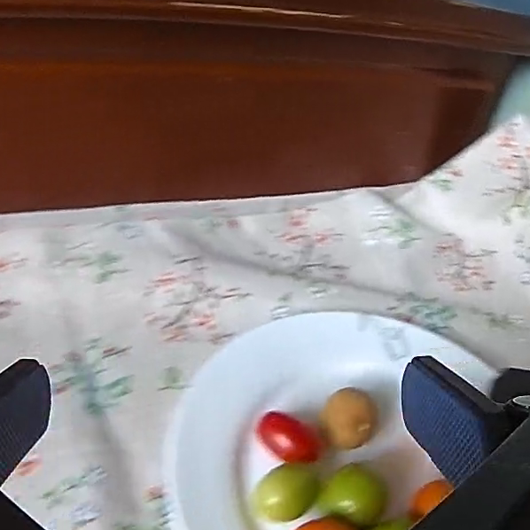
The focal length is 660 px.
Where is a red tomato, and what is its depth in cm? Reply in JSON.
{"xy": [288, 439], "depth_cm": 27.6}
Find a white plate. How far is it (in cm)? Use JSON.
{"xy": [293, 362], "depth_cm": 32.7}
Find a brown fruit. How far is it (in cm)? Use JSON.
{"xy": [347, 418], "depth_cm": 28.7}
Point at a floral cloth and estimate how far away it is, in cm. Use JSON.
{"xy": [504, 254], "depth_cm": 44.1}
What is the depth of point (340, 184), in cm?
44.6
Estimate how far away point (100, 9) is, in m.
0.28
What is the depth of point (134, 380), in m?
0.31
